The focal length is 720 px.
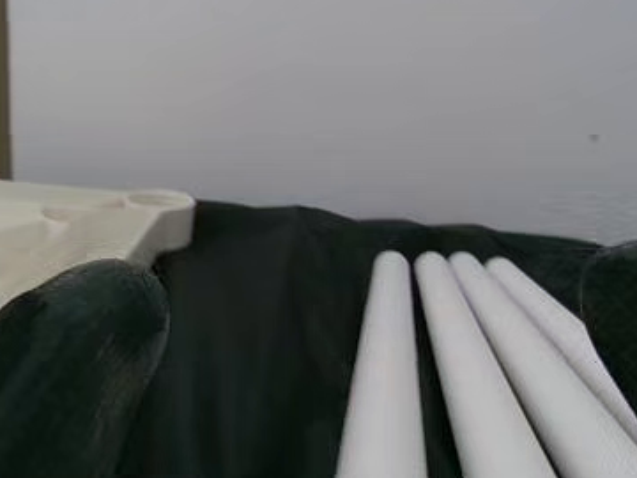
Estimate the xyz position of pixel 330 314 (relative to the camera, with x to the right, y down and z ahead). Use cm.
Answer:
(0.7, 4.4, 43.4)

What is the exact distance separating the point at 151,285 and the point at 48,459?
0.111ft

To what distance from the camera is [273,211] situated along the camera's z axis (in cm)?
57.3

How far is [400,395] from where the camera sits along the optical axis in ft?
0.974

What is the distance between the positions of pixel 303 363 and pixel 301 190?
0.301 meters

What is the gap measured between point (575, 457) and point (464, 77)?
1.326 feet

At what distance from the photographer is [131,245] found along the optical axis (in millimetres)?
464

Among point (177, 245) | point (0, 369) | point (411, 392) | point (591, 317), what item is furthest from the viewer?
point (177, 245)

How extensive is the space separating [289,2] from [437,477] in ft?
1.448

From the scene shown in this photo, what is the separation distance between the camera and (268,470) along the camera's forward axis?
268mm

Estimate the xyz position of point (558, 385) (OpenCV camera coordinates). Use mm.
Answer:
(107, 65, 325)

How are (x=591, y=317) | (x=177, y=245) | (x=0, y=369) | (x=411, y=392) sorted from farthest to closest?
(x=177, y=245) > (x=411, y=392) > (x=591, y=317) > (x=0, y=369)

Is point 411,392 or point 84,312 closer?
point 84,312

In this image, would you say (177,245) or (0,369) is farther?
(177,245)

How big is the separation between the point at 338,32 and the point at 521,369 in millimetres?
360

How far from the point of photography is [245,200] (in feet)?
2.127

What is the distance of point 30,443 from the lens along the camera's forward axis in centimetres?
6.3

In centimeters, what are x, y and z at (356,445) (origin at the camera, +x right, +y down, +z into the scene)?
(1.3, 7.2, 25.7)

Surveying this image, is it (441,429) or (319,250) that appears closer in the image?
(441,429)

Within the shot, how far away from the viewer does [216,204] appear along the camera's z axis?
1.924 feet

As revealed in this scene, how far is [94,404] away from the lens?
0.074m

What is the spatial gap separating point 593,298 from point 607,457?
19.7cm

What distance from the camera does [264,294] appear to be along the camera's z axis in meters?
0.446
